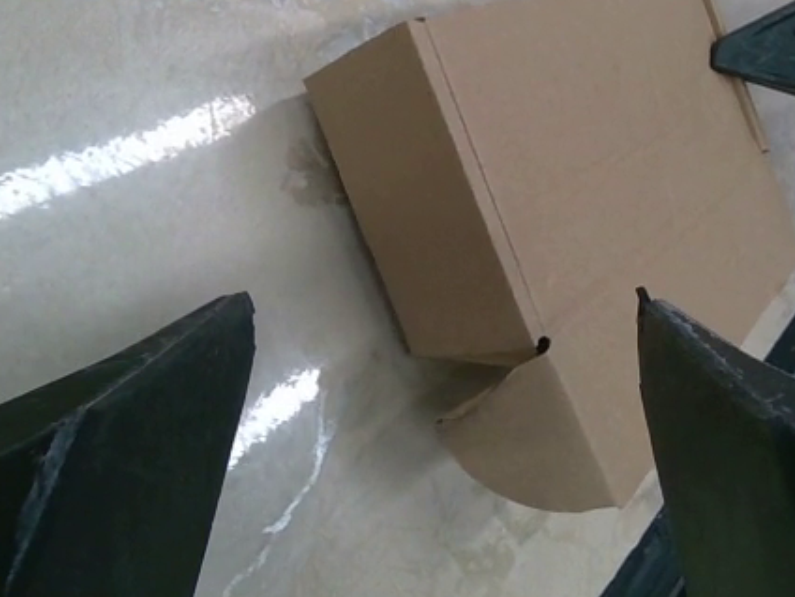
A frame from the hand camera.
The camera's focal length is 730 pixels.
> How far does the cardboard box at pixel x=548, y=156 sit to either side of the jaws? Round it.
Approximately 0.03m right.
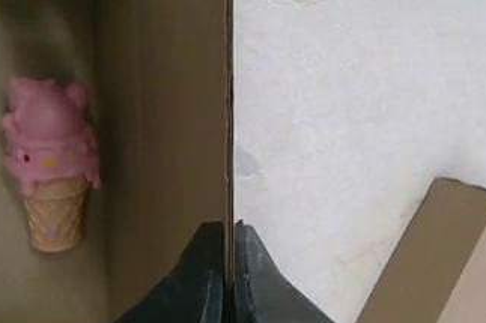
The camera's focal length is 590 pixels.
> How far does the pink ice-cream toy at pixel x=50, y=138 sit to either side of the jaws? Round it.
Approximately 0.07m left.
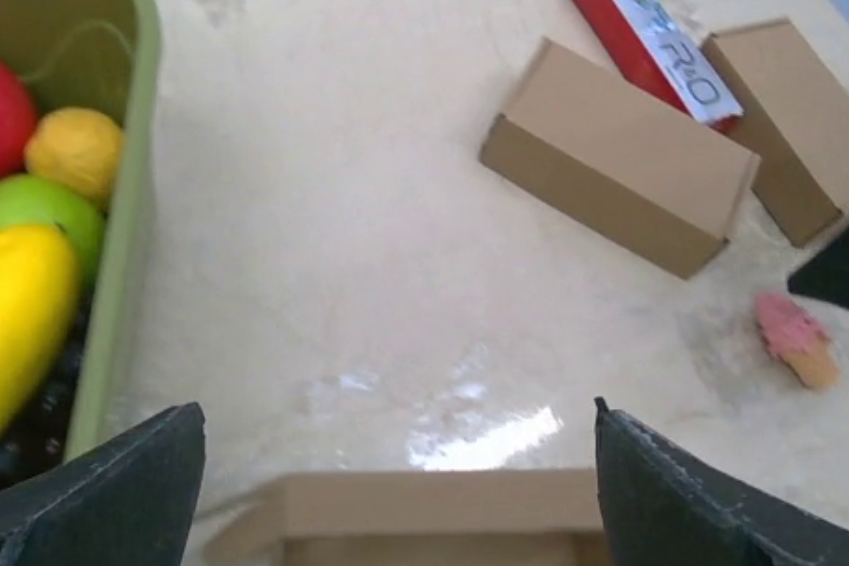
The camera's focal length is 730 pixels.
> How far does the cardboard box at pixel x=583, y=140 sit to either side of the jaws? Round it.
Approximately 0.11m right.
